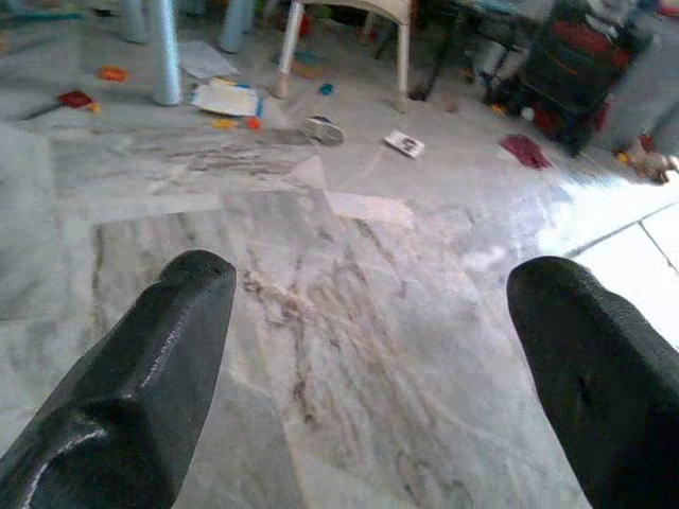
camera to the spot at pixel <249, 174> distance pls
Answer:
124.2 centimeters.
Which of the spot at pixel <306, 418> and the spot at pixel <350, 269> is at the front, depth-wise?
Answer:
The spot at pixel <306, 418>.
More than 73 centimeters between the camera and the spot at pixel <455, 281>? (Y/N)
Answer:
Y.
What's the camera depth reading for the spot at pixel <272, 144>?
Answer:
136.5 centimeters.
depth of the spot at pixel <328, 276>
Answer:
107.2 centimeters.
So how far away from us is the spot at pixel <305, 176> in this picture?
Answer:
130.3 centimeters.
